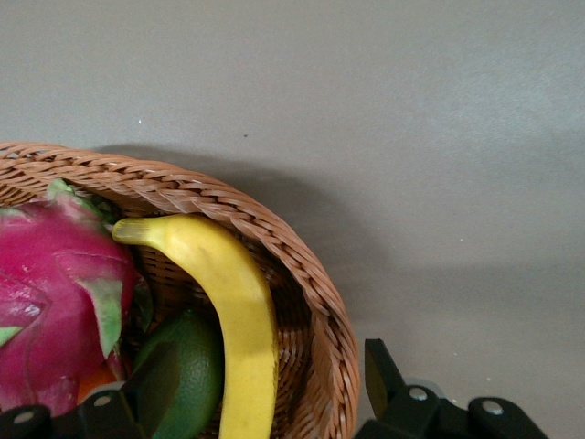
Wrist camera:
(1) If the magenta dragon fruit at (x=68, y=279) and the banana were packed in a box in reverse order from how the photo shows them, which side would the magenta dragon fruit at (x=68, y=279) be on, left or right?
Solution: right
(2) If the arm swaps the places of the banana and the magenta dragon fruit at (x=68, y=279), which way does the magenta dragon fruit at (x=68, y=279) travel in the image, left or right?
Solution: right
